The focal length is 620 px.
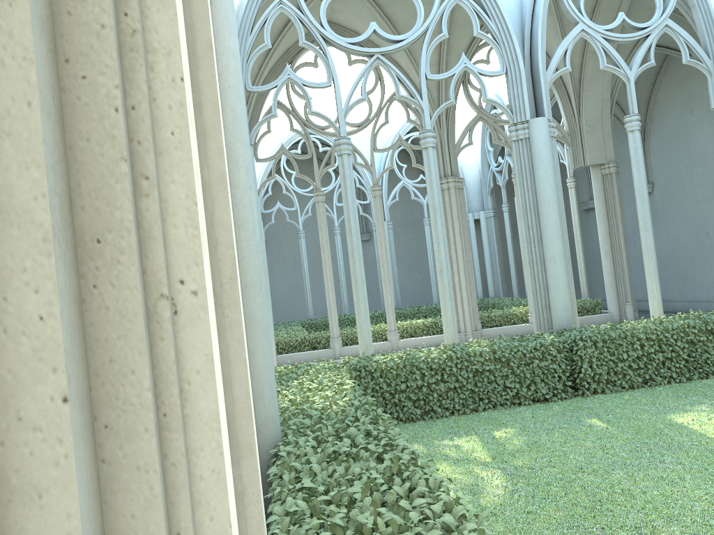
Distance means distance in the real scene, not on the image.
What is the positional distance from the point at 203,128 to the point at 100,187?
47 centimetres

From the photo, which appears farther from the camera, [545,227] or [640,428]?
[545,227]

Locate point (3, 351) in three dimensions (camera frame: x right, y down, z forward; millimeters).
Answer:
(-199, 47, 348)

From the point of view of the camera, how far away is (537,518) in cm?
445

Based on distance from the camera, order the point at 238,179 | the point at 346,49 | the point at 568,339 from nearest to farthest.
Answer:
1. the point at 238,179
2. the point at 568,339
3. the point at 346,49

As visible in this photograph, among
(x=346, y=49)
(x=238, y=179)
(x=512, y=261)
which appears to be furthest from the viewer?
(x=512, y=261)

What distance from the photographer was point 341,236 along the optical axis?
26.4m

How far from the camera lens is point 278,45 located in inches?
494

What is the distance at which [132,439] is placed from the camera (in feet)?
1.30

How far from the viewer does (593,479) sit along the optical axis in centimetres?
513

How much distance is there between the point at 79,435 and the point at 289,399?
220 inches

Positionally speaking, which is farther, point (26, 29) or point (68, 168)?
point (68, 168)

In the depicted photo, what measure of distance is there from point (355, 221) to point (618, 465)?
4930mm

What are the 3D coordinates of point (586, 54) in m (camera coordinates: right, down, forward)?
(5.15, -4.78, 13.86)

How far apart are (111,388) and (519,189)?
9.46m

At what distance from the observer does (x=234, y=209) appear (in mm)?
4132

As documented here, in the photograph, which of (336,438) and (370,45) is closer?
(336,438)

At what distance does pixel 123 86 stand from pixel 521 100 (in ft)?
31.4

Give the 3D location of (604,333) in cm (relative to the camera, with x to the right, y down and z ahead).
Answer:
(334, 89, 835)

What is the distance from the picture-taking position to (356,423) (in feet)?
14.4

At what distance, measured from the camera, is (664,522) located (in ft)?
13.6

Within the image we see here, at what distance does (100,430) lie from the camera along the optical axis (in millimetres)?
394

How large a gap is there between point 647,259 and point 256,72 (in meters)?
8.36
